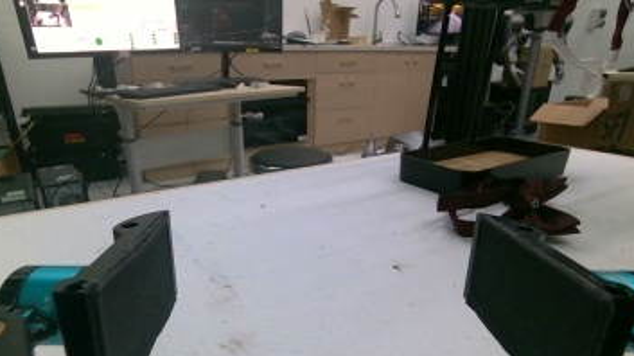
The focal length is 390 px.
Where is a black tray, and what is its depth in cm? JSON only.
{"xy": [431, 173], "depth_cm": 40.5}
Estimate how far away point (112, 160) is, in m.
2.435
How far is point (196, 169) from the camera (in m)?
2.720
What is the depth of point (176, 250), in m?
0.297
